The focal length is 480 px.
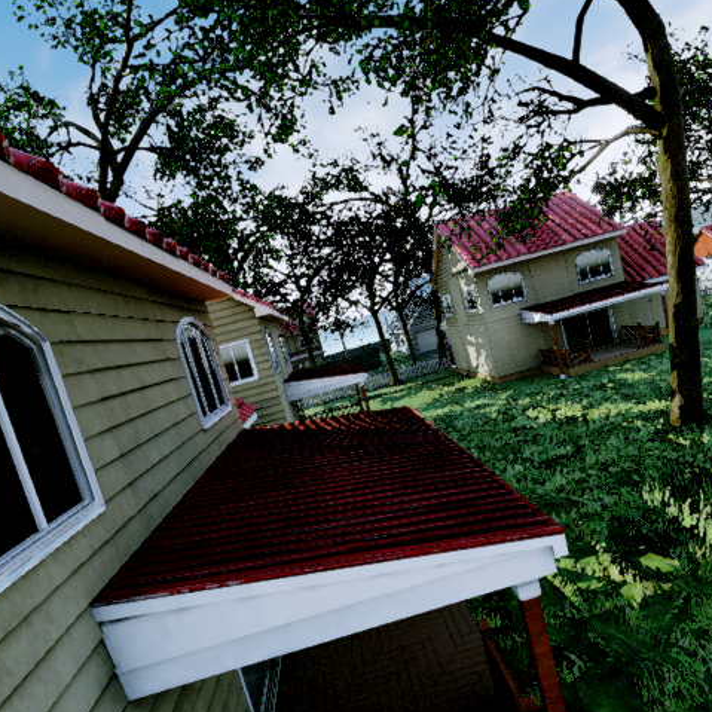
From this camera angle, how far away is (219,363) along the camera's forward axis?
28.2ft

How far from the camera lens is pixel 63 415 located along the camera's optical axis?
340 centimetres

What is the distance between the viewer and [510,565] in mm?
3260

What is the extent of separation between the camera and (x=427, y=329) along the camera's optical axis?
53.4 meters

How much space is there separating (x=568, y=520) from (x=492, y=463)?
4.58 metres

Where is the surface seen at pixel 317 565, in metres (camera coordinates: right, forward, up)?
(-0.26, 3.17, -1.44)

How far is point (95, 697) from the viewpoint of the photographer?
9.21 ft

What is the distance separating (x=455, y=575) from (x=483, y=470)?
1687 millimetres

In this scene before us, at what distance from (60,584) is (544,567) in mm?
3178

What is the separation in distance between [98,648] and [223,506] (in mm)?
1789

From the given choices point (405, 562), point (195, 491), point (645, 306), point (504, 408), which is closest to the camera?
point (405, 562)

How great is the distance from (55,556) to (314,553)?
163cm

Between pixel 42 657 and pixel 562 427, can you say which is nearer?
pixel 42 657

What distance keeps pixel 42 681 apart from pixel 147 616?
69 centimetres

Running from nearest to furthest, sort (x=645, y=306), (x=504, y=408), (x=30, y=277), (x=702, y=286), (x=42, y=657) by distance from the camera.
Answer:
(x=42, y=657) < (x=30, y=277) < (x=504, y=408) < (x=645, y=306) < (x=702, y=286)

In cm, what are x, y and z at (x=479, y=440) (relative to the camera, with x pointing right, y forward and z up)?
(435, 1653, -304)

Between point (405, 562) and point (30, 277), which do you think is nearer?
point (405, 562)

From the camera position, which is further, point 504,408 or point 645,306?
point 645,306

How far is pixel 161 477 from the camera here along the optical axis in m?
4.71

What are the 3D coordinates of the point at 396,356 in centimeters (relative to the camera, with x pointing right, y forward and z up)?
(513, 6039, -23)

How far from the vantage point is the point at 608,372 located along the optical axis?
21651 mm

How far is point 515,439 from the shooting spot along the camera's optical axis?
15.2m

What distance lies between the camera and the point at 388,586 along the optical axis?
10.5 feet
